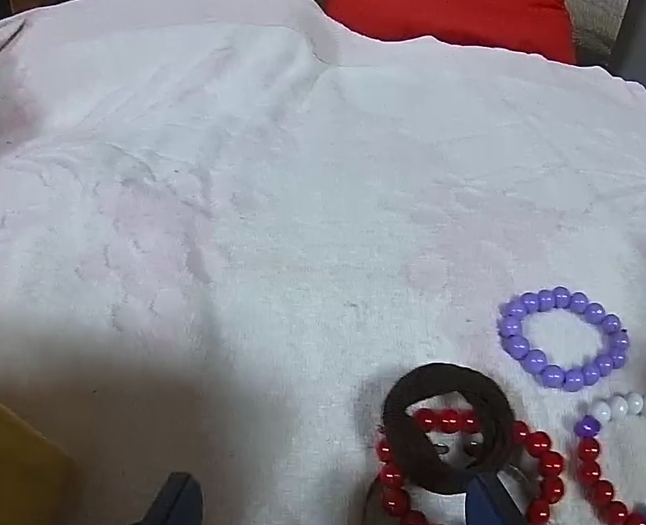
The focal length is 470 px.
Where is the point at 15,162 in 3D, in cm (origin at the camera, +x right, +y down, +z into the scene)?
(-25.2, -9.6, 32.7)

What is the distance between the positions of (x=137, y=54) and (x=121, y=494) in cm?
42.0

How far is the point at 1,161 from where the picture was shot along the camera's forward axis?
0.34 meters

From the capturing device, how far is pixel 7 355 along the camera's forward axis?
17.6cm

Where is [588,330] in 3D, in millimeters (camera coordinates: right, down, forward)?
(118, 25, 185)

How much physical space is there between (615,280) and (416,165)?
133mm

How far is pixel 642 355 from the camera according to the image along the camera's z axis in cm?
17.5

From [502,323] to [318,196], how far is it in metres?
0.12

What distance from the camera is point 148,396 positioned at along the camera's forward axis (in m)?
0.16

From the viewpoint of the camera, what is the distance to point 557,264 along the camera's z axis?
0.21 meters

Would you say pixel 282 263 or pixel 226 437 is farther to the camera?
pixel 282 263

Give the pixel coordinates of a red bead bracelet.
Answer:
(396, 500)

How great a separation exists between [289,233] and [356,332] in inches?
2.63

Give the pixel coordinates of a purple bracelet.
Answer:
(515, 339)

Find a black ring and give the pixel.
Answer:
(407, 424)

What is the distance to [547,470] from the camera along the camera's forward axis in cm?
13.0

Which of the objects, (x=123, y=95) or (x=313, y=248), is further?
(x=123, y=95)

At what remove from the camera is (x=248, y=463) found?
0.15 metres

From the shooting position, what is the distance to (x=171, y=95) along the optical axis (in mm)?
391

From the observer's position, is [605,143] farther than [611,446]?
Yes
